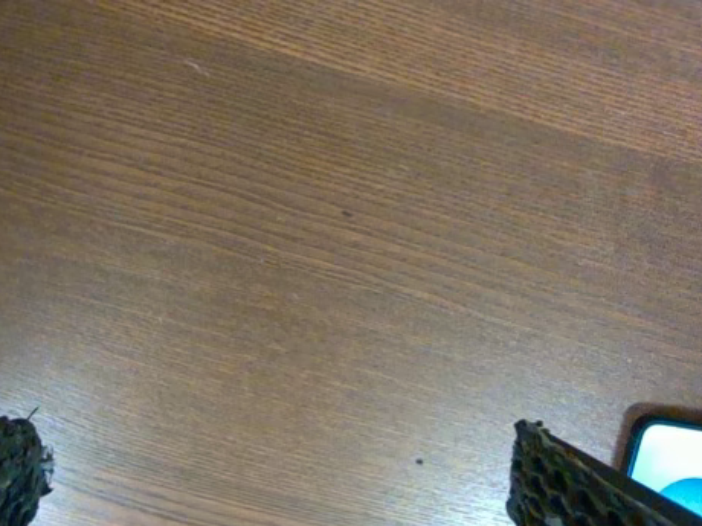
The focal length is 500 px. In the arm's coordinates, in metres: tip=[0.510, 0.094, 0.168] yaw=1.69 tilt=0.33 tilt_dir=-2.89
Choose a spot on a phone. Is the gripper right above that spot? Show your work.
Phone: at (701, 464)
Where the gripper would land: (299, 297)
Offset right in the picture ≈ 0.219 m
Offset up in the picture ≈ -0.086 m
Picture right, in the arm's axes = (cos(yaw), sin(yaw)) = (cos(1.69), sin(1.69)) = (-0.119, 0.993)
Picture up, in the arm's axes = (-sin(yaw), cos(yaw)) = (-0.993, -0.119)
Move = offset right * picture right + offset up * picture up = 0.219 * (-0.119, 0.993) + (-0.086) * (-0.993, -0.119) = (0.059, 0.228) m
Target = tip + move = (0.510, 0.094) + (0.059, 0.228) = (0.569, 0.322) m
Distance to move = sqrt(0.059^2 + 0.228^2) = 0.236 m
Lined up (within 0.02 m)? 0.236 >= 0.02, so no
